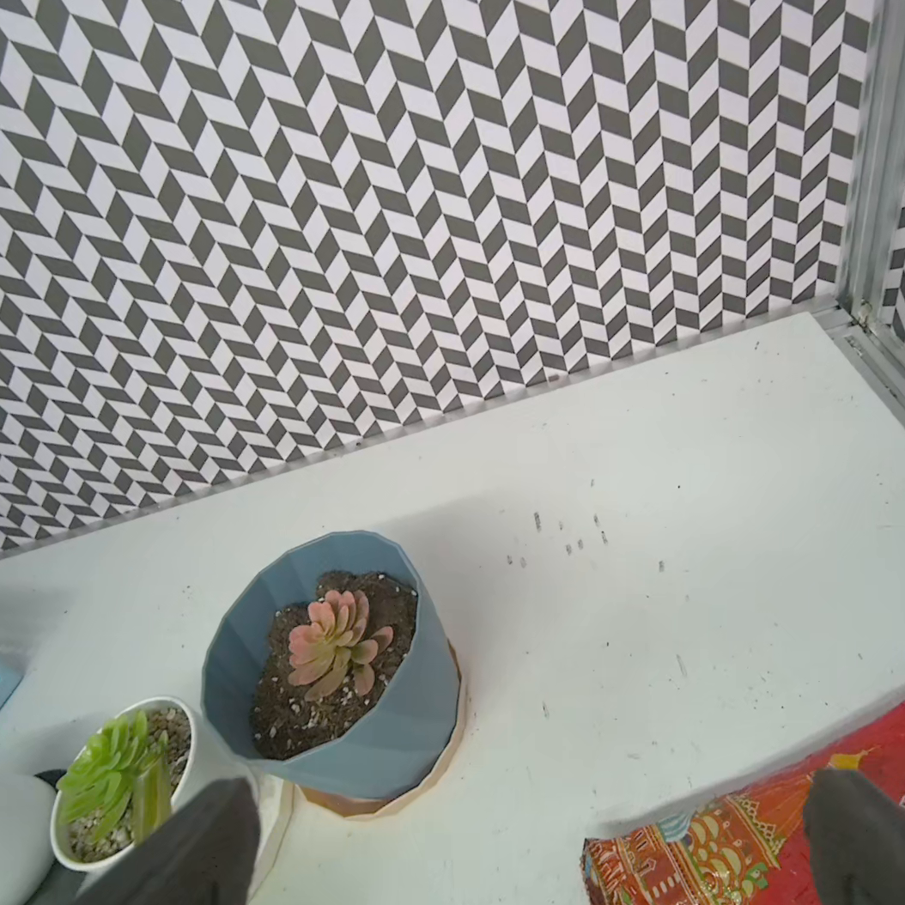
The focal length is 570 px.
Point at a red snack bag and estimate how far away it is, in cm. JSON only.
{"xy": [701, 886], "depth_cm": 28.0}
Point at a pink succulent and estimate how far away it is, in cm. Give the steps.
Pixel: (329, 646)
Opposite edges: (289, 644), (386, 646)
Size in pixels = √((386 - 289)² + (646 - 644)²) = 97 px
Real size ≈ 5.5 cm
Depth = focal length × real size / size in pixels = 570 × 5.5 / 97 = 32.3 cm
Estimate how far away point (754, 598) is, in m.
0.403
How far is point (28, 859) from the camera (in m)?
0.398
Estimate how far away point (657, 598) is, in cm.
42.2
